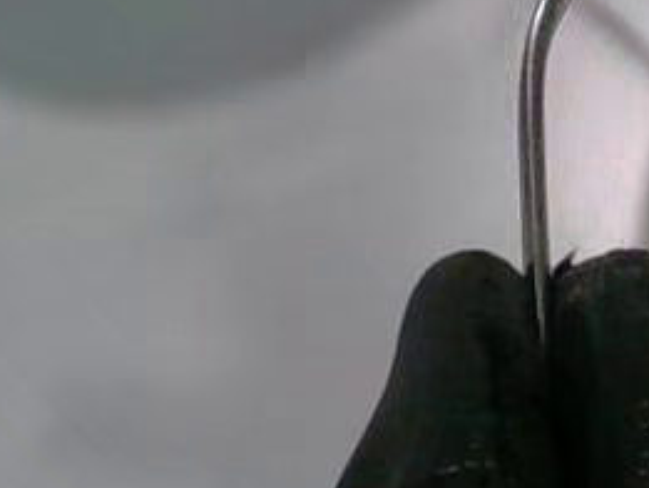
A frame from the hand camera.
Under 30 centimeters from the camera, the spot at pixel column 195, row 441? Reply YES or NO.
YES
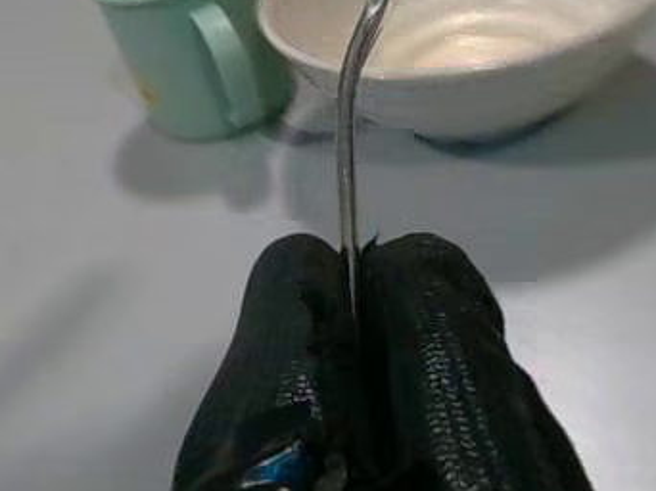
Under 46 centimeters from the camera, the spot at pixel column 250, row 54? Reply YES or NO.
YES
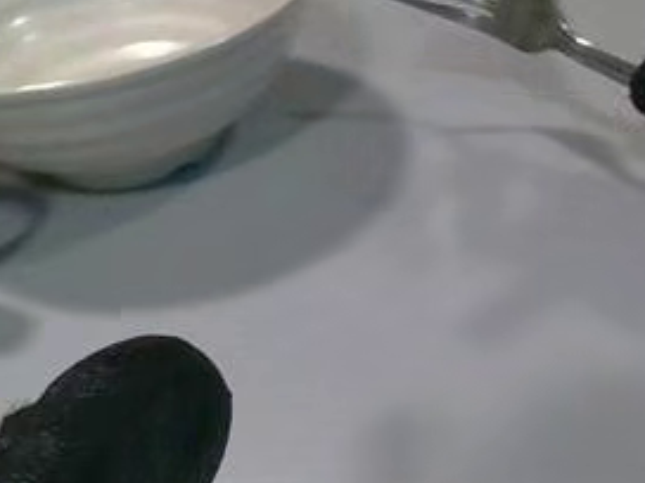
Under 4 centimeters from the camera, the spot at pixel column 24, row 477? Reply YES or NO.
NO
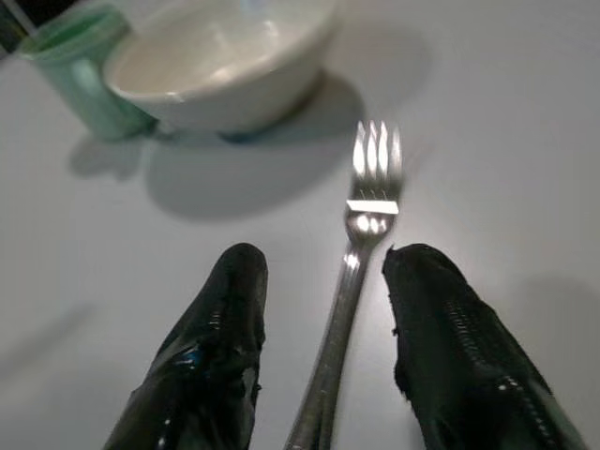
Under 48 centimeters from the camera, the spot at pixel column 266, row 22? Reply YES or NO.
YES
